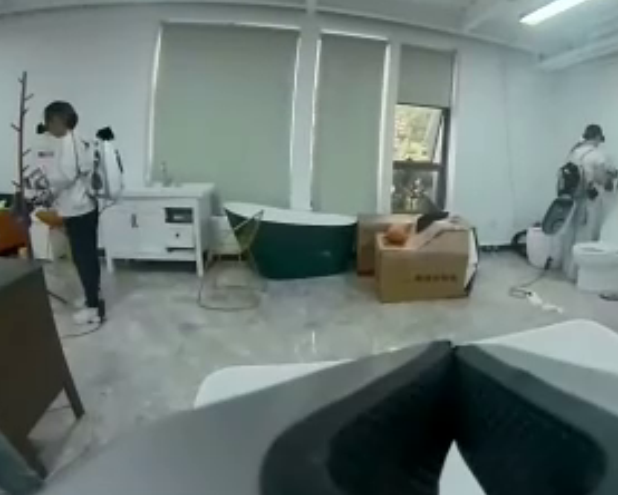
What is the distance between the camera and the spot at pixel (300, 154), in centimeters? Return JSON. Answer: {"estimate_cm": 397.3}
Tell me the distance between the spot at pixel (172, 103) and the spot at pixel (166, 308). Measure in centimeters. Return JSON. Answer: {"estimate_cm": 220.0}
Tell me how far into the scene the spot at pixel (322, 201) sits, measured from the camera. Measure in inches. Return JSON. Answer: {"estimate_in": 165.4}
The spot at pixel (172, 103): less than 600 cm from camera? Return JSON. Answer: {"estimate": true}
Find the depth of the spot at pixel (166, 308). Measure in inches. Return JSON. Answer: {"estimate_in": 117.1}
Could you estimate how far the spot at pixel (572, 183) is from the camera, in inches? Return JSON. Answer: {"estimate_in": 115.4}
